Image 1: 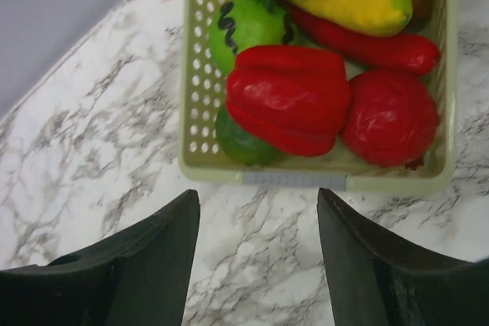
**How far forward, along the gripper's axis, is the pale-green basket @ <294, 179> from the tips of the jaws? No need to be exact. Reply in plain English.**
Something like 0.06 m.

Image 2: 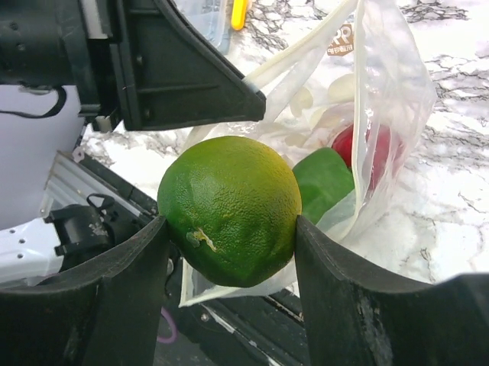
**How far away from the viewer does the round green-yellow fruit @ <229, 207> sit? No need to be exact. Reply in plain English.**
I'd estimate 0.12 m.

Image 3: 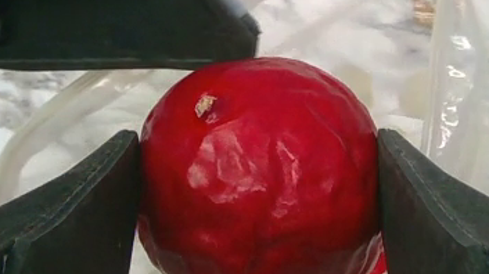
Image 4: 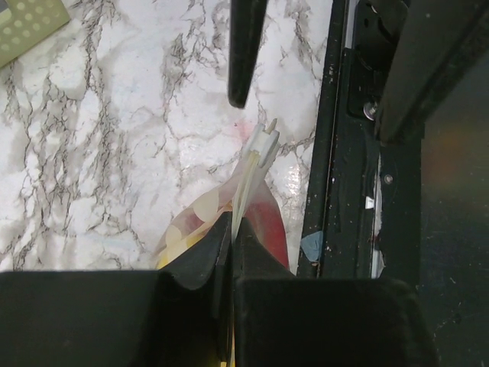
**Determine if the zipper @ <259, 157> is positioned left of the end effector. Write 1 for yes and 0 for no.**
0

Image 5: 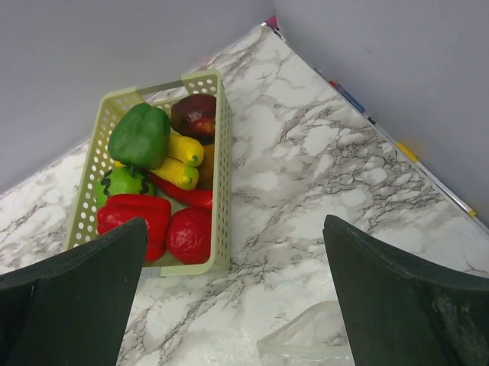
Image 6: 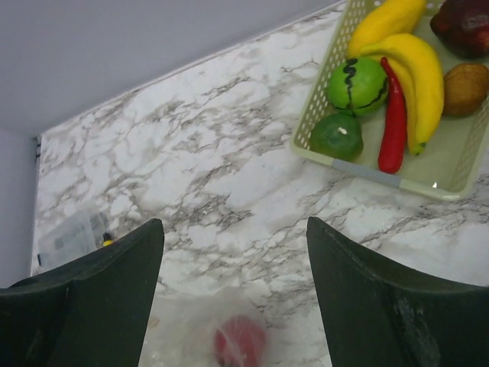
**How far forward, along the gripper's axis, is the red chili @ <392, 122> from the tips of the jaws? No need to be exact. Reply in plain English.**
The red chili @ <392, 122>: 0.25 m.

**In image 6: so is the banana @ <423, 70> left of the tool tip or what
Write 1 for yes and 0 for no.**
0

